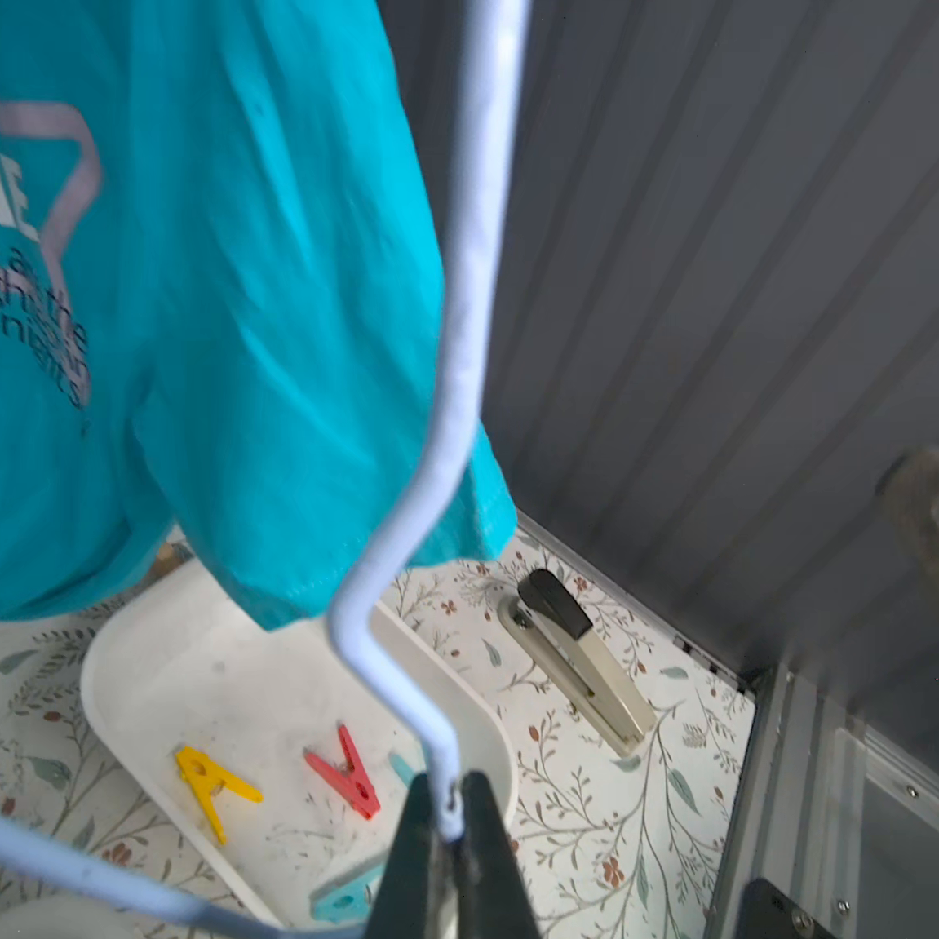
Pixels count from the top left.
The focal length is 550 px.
the stapler aperture needed: 5.5 cm
which farther the red clothespin or the stapler: the stapler
